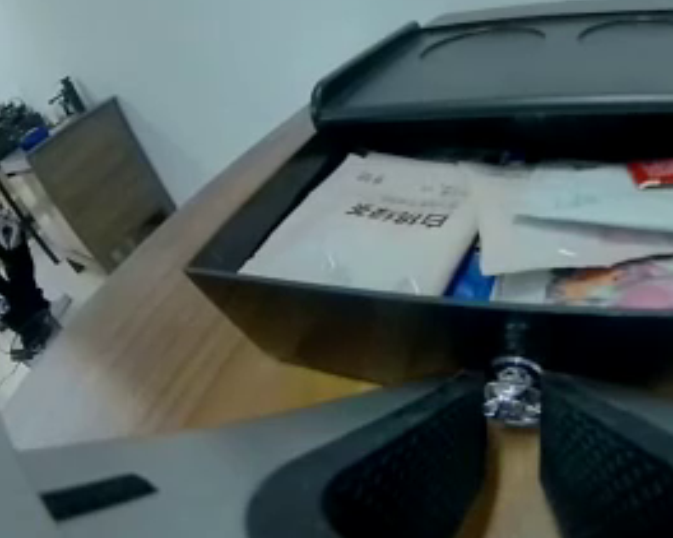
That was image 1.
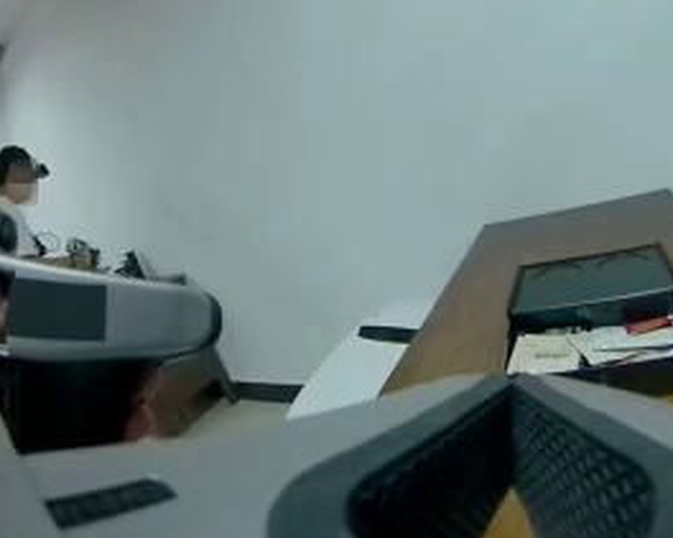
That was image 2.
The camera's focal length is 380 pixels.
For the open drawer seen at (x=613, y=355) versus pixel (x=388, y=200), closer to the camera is the open drawer seen at (x=613, y=355).
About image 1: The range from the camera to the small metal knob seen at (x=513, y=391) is 10.0 cm.
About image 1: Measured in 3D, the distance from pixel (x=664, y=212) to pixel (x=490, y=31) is 19.1 cm.
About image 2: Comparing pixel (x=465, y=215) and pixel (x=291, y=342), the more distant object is pixel (x=291, y=342).
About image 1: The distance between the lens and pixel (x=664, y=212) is 9.5 cm.
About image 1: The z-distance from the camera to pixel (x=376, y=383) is 15.4 cm.
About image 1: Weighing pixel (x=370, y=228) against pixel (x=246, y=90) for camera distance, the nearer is pixel (x=370, y=228).
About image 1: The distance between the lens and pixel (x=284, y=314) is 14.9 cm.
